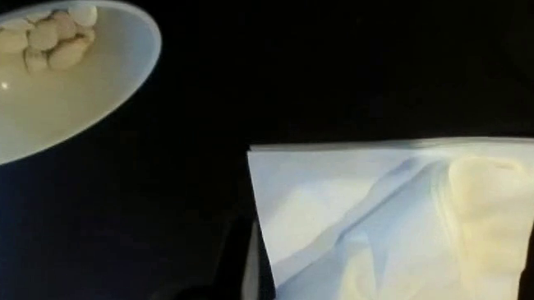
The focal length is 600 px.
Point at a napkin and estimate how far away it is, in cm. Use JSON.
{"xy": [397, 219], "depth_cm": 37.8}
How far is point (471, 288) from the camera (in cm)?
42.5
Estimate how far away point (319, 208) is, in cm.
38.1
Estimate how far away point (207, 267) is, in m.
0.43
